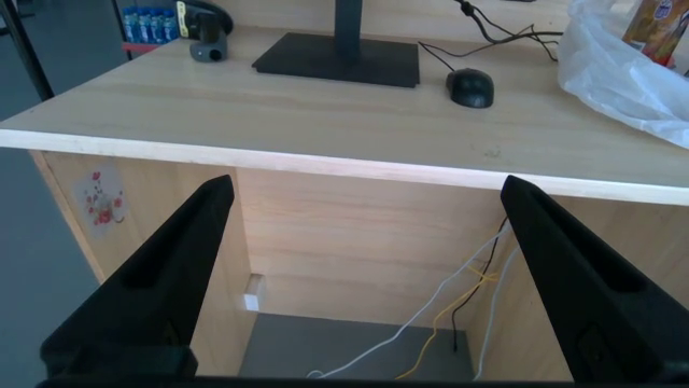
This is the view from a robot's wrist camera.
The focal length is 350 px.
**Question:** In the actual world, point (252, 223) is how far from point (54, 290)?
**Answer:** 926 mm

**Question:** From the camera's point of view, is point (54, 290) or point (252, 223) farther away?
**Answer:** Point (54, 290) is deeper.

**Question:** Roughly how far is point (109, 294) from point (87, 351) in the actual scene?
**Answer:** Somewhere around 14 mm.

**Question:** Which is the more distant of point (432, 49) and point (593, 149)?
**Answer:** Point (432, 49).

**Question:** From the camera, how far is point (87, 351)?
**Answer:** Its depth is about 63 mm.

**Question:** If I'm looking through this camera, how far away is point (109, 294)?
**Answer:** It's about 75 mm away.

**Question:** Estimate the distance that separates point (432, 49) and point (100, 360).
**Answer:** 651 mm

**Question:** Depth of point (100, 360) from the viewer?
**Answer:** Depth: 63 mm.

